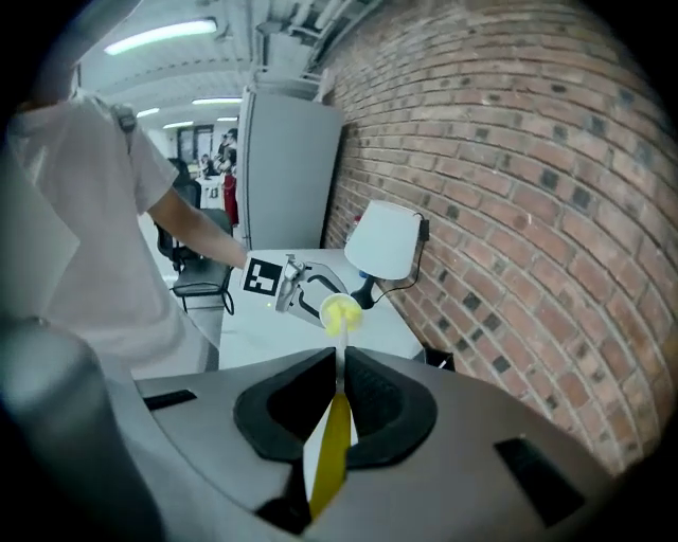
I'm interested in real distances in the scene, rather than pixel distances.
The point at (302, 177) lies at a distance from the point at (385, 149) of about 50 centimetres.
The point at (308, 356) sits 9 centimetres from the camera.
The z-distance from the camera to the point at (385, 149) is 59 centimetres.
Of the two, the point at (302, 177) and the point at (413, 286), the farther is the point at (302, 177).
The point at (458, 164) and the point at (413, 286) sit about 42 centimetres from each other.
